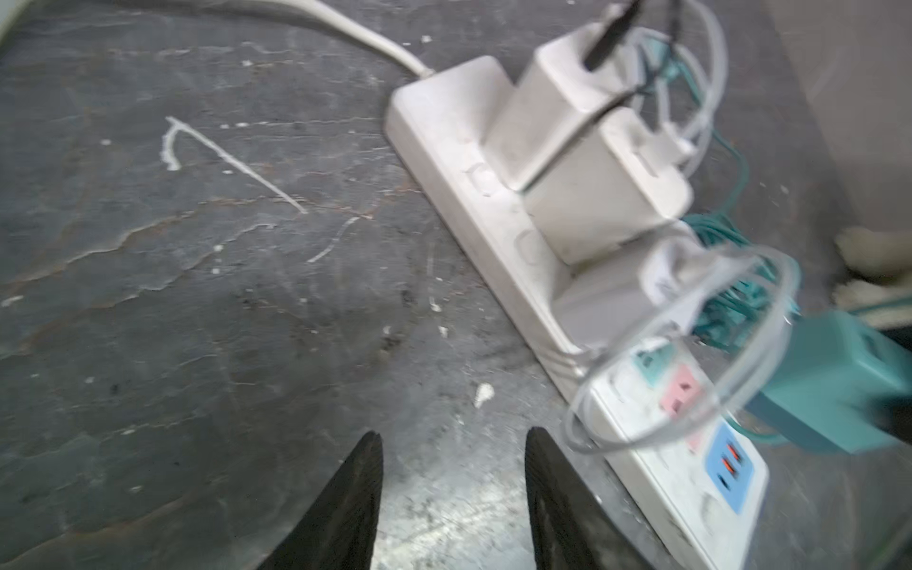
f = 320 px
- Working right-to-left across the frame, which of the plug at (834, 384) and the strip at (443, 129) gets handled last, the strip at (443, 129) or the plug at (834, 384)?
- The strip.
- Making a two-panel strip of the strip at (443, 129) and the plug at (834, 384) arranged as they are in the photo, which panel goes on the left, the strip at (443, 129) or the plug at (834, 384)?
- The strip.
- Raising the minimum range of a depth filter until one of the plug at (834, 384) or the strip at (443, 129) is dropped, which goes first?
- The plug.
